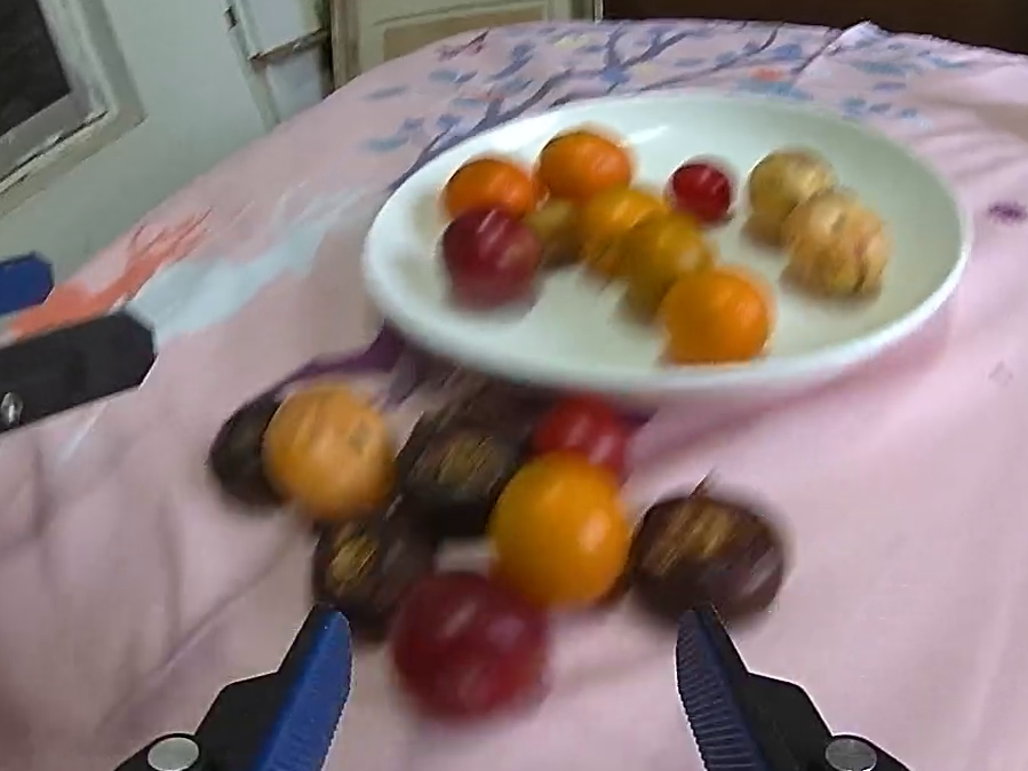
toward the dark fruit at x=699, y=550, the camera-relative depth direction for the white plate at x=572, y=339: closer
direction to move the orange at x=718, y=314 to reach the red fruit at x=470, y=649, left or right: left
Pushing the red fruit at x=470, y=649 to the white plate at x=572, y=339 moves it, in depth from the camera, farther
If the red fruit at x=470, y=649 were picked up and set down at the dark fruit at x=699, y=550, it would have traveled across the image to the right.
